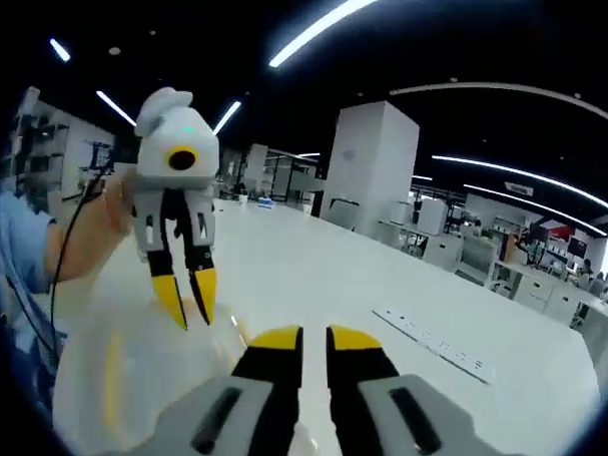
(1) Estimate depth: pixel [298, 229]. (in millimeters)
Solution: 1109 millimeters
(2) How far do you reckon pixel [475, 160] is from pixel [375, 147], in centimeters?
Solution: 266.8 centimeters
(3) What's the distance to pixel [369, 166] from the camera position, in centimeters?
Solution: 293.7 centimeters
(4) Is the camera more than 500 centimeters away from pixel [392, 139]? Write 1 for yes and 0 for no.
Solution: 0
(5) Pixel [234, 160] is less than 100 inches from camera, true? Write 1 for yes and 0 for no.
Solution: 0
